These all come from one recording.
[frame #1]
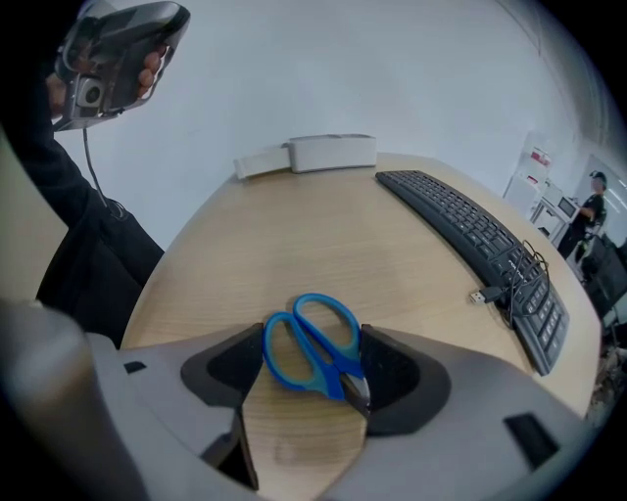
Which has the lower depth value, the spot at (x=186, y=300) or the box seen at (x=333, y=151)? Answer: spot at (x=186, y=300)
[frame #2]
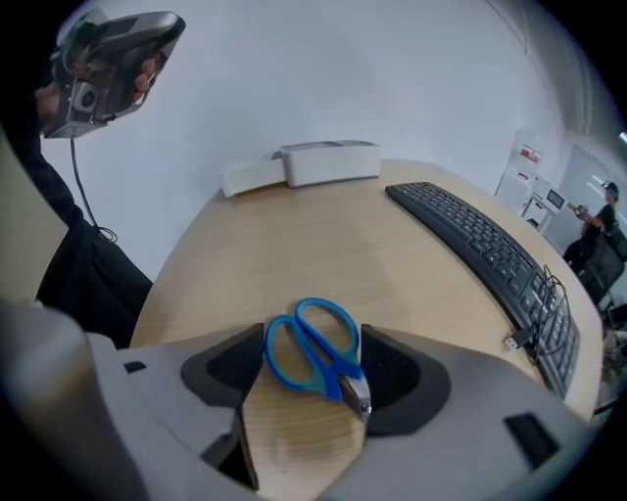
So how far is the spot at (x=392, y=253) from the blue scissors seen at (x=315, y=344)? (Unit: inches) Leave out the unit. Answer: 5.0
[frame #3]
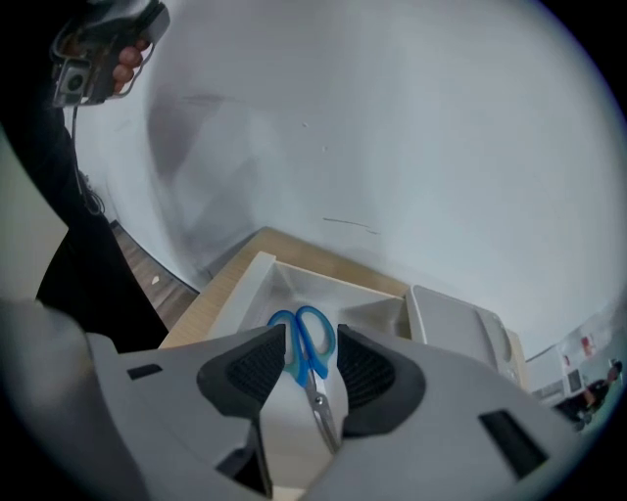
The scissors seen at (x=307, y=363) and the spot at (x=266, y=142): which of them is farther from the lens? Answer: spot at (x=266, y=142)
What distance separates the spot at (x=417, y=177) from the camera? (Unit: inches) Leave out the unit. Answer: 6.4
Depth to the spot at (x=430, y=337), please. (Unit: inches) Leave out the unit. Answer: 4.0
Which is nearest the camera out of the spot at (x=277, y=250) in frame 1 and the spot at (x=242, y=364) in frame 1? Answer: spot at (x=242, y=364) in frame 1
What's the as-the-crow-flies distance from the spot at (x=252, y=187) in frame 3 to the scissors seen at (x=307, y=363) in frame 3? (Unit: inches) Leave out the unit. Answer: 10.8
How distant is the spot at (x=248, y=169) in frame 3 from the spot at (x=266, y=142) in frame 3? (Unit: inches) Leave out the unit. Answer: 2.3
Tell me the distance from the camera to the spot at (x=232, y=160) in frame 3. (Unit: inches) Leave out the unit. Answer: 8.6
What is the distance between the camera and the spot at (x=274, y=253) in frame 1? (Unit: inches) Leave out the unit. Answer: 6.6
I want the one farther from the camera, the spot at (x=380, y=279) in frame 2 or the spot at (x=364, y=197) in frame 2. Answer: spot at (x=364, y=197) in frame 2
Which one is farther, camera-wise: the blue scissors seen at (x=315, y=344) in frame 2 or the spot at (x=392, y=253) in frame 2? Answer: spot at (x=392, y=253) in frame 2
